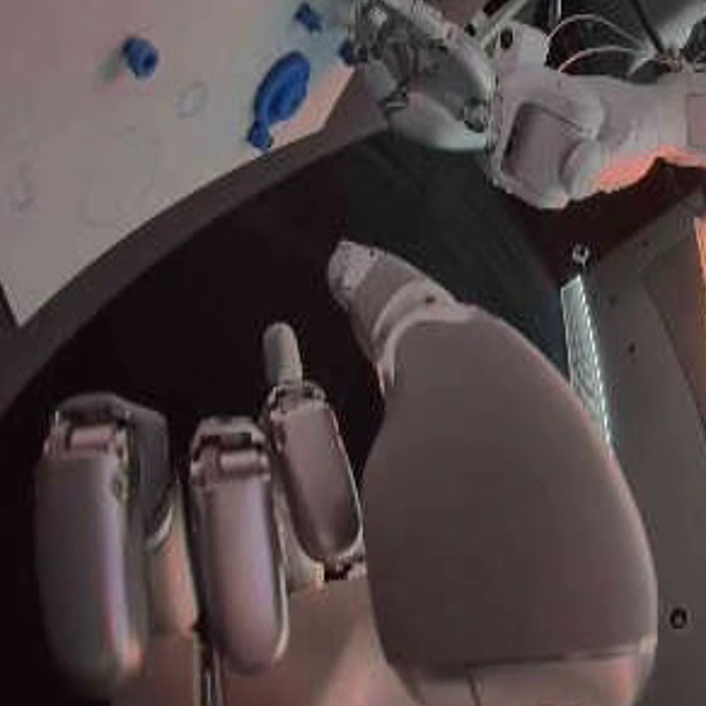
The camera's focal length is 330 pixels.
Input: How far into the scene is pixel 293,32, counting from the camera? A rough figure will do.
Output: It's about 22 cm away.
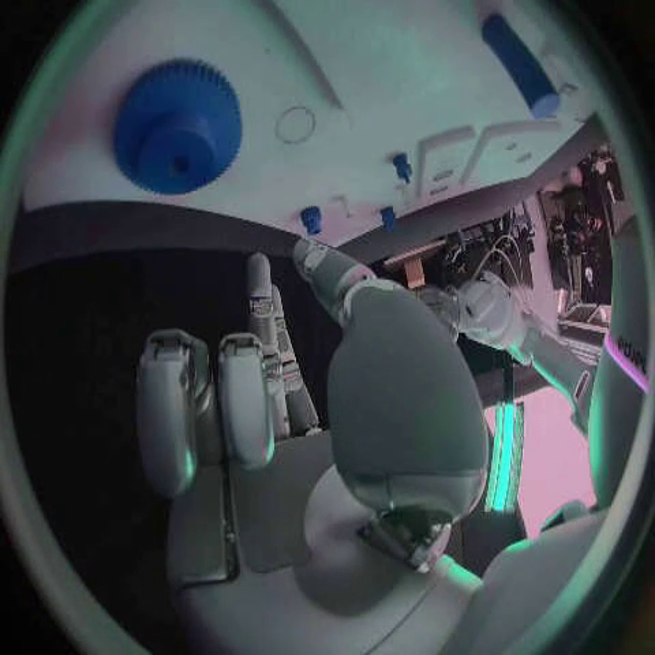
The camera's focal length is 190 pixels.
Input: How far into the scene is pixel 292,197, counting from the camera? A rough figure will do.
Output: It's about 16 cm away.
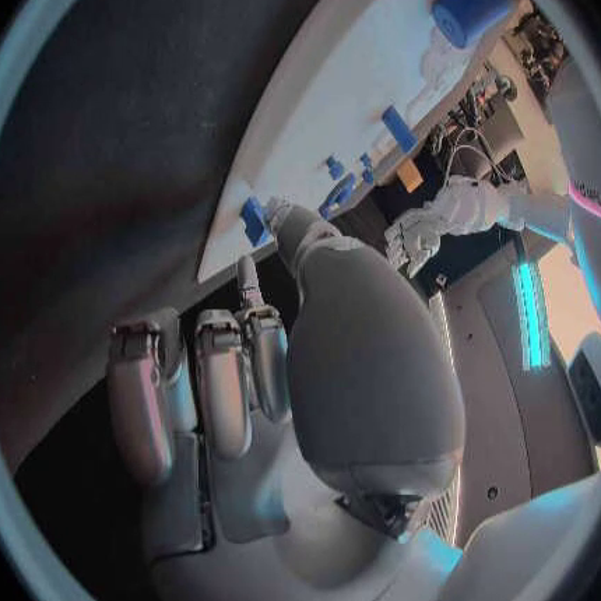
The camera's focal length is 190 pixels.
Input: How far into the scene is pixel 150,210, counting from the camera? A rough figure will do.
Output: It's about 7 cm away.
